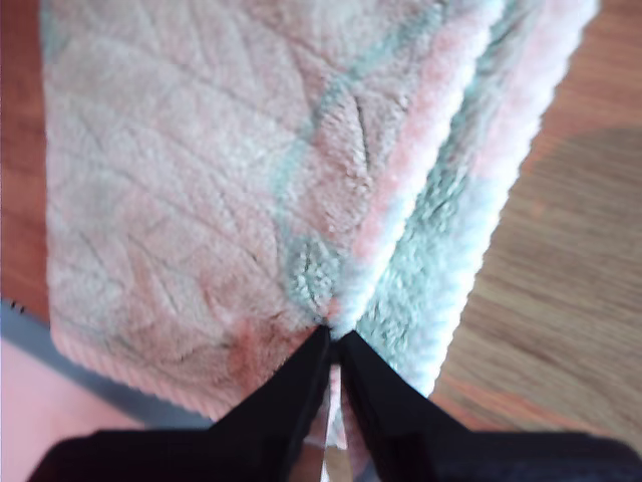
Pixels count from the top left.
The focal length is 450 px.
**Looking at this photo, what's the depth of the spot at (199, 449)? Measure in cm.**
Approx. 5.4cm

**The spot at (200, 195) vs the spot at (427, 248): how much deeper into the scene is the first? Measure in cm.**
Approx. 2.4cm

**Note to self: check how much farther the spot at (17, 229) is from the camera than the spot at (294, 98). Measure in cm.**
Approx. 8.3cm

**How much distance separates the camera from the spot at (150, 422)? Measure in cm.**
Approx. 22.6cm

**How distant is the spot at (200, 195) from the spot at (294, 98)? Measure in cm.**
Approx. 4.5cm

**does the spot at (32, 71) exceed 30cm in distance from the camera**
No

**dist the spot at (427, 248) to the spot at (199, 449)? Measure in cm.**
Approx. 8.2cm

